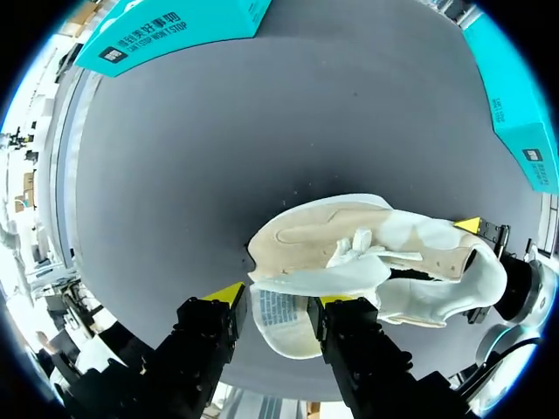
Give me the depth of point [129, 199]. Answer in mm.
The camera is 227 millimetres from point [129, 199].
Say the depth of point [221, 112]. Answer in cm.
I'd say 18.6 centimetres.
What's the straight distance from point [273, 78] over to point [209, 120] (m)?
I get 0.092 metres.
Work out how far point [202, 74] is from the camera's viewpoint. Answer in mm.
Looks like 179 millimetres.
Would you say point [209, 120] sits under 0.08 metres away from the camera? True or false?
false
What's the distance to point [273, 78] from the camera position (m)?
Around 0.171 metres.
